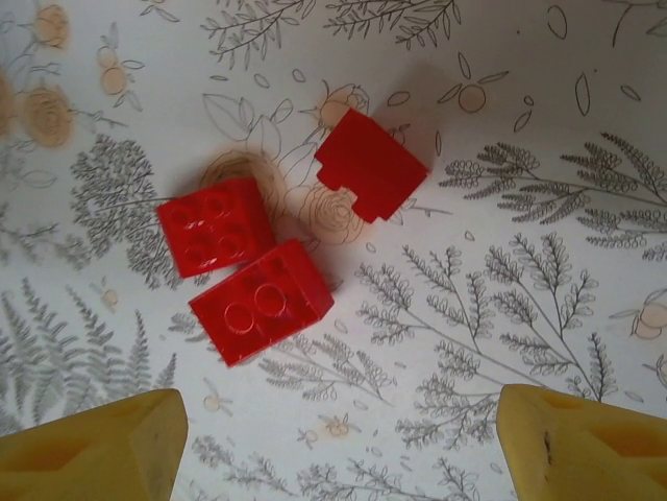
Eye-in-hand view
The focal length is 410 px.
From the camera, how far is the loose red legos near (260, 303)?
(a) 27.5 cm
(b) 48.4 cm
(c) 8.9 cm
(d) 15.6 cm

d

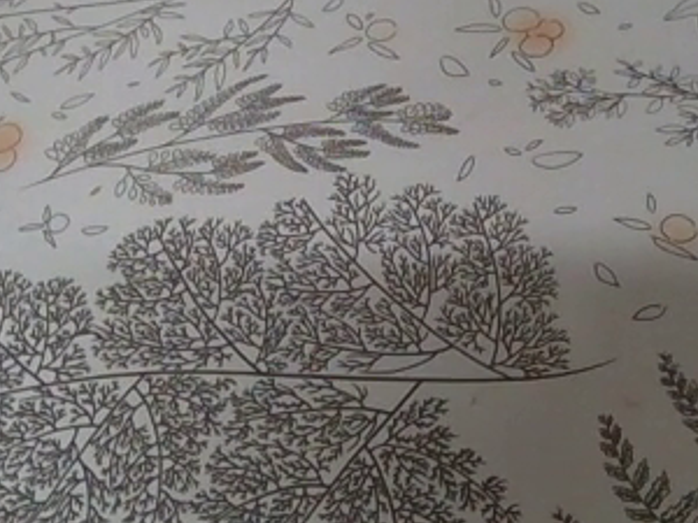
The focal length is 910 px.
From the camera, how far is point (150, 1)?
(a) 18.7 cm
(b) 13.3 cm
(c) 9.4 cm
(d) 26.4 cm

d

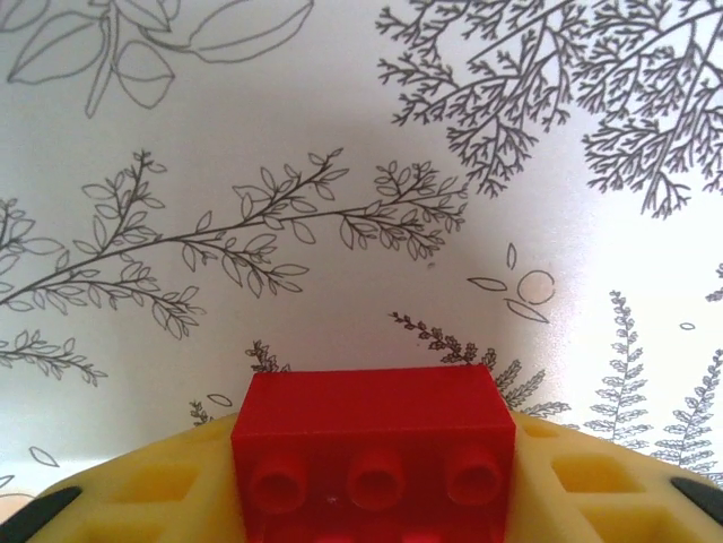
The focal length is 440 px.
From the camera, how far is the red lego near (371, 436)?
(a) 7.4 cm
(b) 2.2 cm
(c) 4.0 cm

a

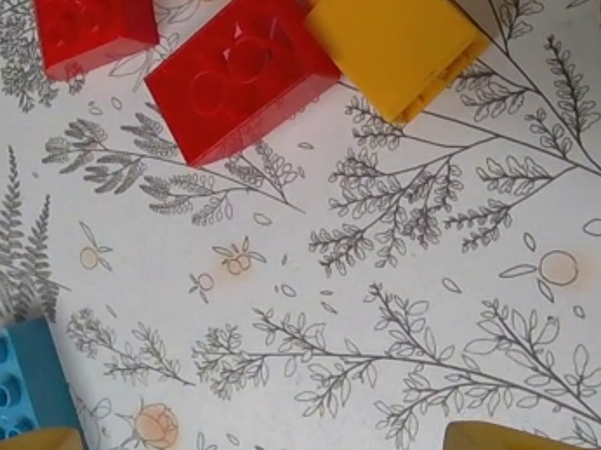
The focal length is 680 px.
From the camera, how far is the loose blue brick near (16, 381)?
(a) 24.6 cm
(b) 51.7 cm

a

